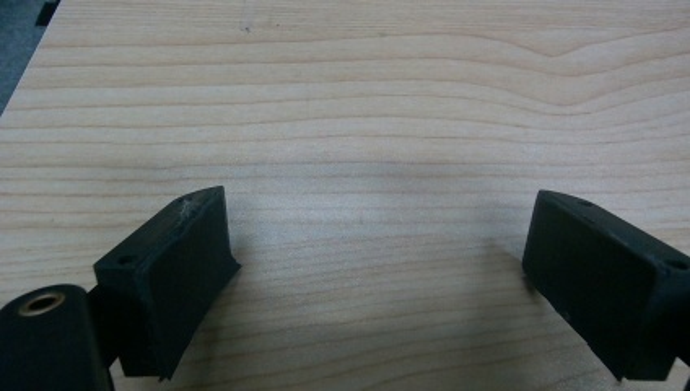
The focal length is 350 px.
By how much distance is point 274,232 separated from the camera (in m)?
0.11

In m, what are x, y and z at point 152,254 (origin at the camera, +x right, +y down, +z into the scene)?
(-0.033, 0.010, 0.061)

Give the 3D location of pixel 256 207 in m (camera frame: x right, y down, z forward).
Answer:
(-0.027, 0.004, 0.109)

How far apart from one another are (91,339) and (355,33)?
132 millimetres

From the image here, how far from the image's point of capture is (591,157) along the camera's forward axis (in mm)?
117

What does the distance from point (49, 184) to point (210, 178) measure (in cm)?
5.1

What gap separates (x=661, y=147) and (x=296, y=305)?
0.13m

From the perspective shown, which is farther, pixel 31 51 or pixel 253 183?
pixel 31 51

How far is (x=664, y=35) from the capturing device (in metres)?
0.14

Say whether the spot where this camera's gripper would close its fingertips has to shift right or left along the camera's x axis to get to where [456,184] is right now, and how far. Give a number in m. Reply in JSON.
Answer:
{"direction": "right", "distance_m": 0.026}

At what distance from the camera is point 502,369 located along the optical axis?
9.0 cm

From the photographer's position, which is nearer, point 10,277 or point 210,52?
point 10,277

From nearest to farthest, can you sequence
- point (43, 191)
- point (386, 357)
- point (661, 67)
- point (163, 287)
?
point (163, 287), point (386, 357), point (43, 191), point (661, 67)

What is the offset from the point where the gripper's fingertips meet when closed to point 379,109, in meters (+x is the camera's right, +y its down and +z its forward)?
(0.003, -0.038, 0.012)

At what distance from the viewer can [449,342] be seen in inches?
3.63

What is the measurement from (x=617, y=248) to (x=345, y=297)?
6.3 cm

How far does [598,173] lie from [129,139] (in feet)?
0.51

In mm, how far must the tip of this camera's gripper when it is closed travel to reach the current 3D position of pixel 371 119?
36

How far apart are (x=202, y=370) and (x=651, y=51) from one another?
7.64 inches

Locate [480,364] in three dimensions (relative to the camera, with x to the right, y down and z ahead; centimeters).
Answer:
(3.5, 4.3, 9.0)

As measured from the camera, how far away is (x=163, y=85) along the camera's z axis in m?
0.13

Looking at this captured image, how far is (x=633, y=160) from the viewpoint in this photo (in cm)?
11.7

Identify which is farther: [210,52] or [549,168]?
[210,52]

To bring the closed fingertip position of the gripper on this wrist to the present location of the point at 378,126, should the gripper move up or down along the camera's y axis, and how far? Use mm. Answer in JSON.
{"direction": "up", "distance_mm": 32}

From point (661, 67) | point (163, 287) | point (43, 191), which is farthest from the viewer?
point (661, 67)

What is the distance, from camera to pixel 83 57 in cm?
13.5

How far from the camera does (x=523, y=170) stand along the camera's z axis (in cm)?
11.5
